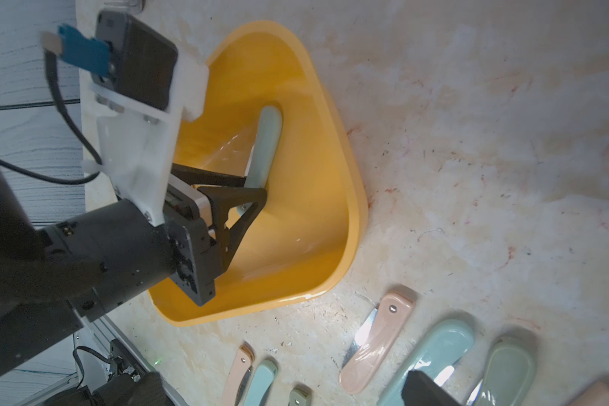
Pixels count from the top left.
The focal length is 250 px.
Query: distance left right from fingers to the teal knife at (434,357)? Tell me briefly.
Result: It's 4.1 inches to the right.
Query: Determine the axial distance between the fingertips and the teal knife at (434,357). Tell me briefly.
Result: Approximately 2.3 inches.
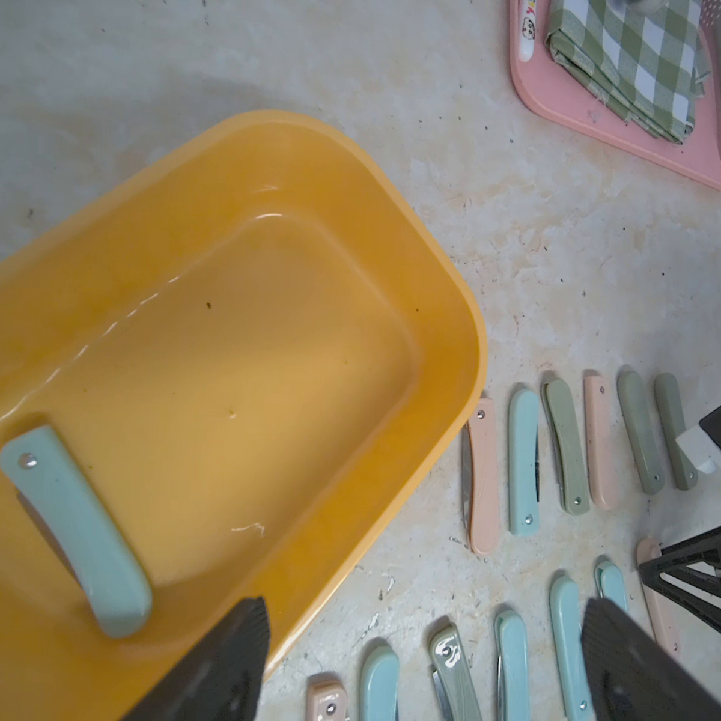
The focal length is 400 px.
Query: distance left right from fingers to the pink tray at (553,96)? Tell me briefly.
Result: It's 4.7 inches to the right.
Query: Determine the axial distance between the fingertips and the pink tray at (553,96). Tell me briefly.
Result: Approximately 13.2 inches.
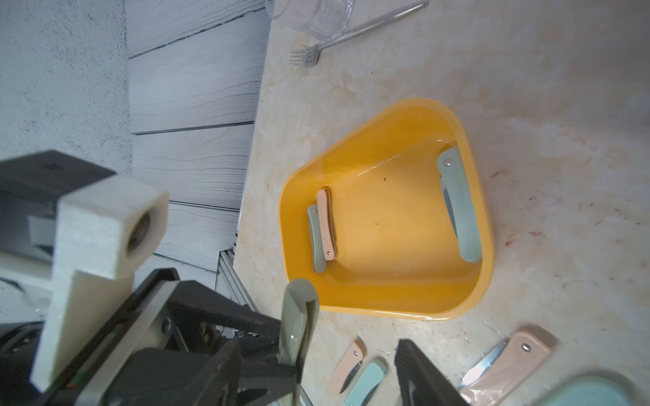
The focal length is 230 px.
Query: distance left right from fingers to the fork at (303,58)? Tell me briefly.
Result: It's 1.3 inches to the left.
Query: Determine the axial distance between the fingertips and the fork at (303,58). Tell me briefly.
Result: Approximately 15.2 inches.
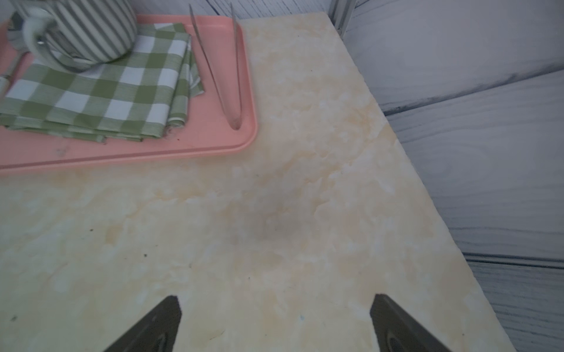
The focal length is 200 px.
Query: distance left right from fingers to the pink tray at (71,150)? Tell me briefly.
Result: It's 8.9 inches to the left.
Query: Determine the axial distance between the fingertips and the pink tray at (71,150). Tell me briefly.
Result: Approximately 5.6 inches.
